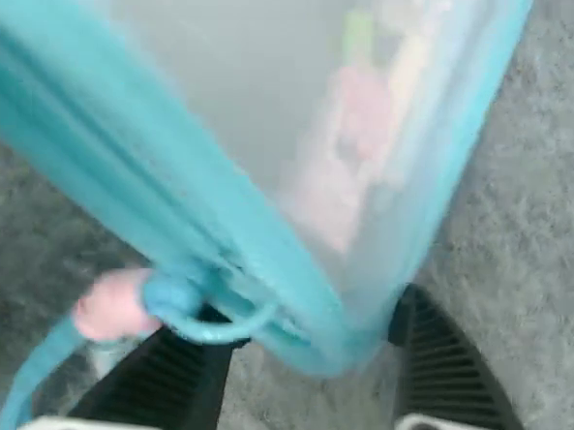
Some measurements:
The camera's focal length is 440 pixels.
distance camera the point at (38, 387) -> Roughly 15.4 cm from the viewpoint.
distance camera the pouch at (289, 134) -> Roughly 16.8 cm from the viewpoint.
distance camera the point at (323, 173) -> Roughly 17.2 cm from the viewpoint.
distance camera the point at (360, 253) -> Roughly 17.4 cm from the viewpoint.
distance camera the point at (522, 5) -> Roughly 19.7 cm from the viewpoint.
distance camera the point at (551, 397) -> Roughly 19.8 cm from the viewpoint.
